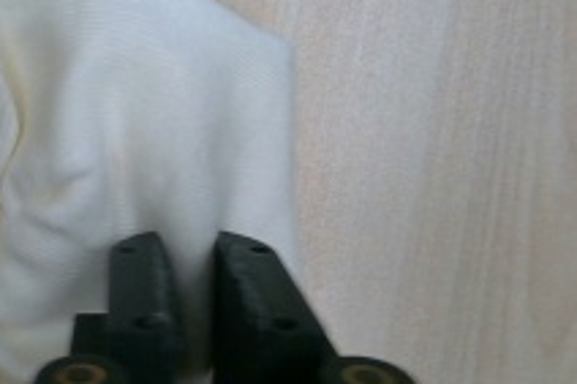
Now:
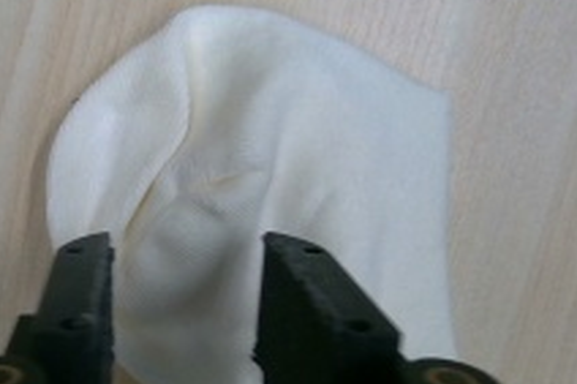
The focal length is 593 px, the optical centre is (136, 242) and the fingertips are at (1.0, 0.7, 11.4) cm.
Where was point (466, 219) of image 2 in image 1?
[333, 182]
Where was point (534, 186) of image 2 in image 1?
[404, 144]
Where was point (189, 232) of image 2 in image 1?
[39, 246]
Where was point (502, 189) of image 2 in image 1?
[368, 146]
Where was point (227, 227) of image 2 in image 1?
[71, 236]
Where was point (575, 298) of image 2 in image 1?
[461, 255]
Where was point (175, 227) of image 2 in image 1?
[26, 241]
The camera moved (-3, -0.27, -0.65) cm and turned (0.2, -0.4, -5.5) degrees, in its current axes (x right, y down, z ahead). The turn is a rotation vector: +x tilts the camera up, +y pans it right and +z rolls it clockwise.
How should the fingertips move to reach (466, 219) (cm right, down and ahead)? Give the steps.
In image 1: (333, 182)
Lens distortion: small
Corrected for the turn = (333, 182) rotated by (-0.2, 0.4, 5.5) degrees = (342, 203)
Disparity in x = 342 - 466 = -124 px
Pixels from centre = 342 - 136 = 206 px
Depth = (focal length * move right - pixels from centre * move ahead) / disparity = (593 * (-3) - 206 * (-0.65)) / (-124) = (-1779 - (-133.9)) / (-124) = -1645.1 / (-124) = 13.3 cm
Right of the camera = (x - centre x) * depth / focal length = (466 - 136) * 13.3 / 593 = 7.4 cm
Down from the camera = (y - centre y) * depth / focal length = (219 - 242) * 13.3 / 593 = -0.5 cm
From the fingertips = (right, down, depth) - fingertips = (7.4, -0.5, 13.3) - (1.0, 0.7, 11.4) = (6.4, -1.2, 1.9) cm
Between the fingers? no
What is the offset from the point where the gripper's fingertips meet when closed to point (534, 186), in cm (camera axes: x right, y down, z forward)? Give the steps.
In image 1: (404, 144)
Lens distortion: small
Corrected for the turn = (404, 144) rotated by (-0.2, 0.4, 5.5) degrees = (417, 172)
Disparity in x = 417 - 534 = -117 px
Pixels from centre = 417 - 136 = 281 px
Depth = (focal length * move right - pixels from centre * move ahead) / disparity = (593 * (-3) - 281 * (-0.65)) / (-117) = (-1779 - (-182.65)) / (-117) = -1596.35 / (-117) = 13.6 cm
Right of the camera = (x - centre x) * depth / focal length = (534 - 136) * 13.6 / 593 = 9.1 cm
Down from the camera = (y - centre y) * depth / focal length = (186 - 242) * 13.6 / 593 = -1.3 cm
From the fingertips = (right, down, depth) - fingertips = (9.1, -1.3, 13.6) - (1.0, 0.7, 11.4) = (8.1, -2.0, 2.2) cm
Between the fingers? no
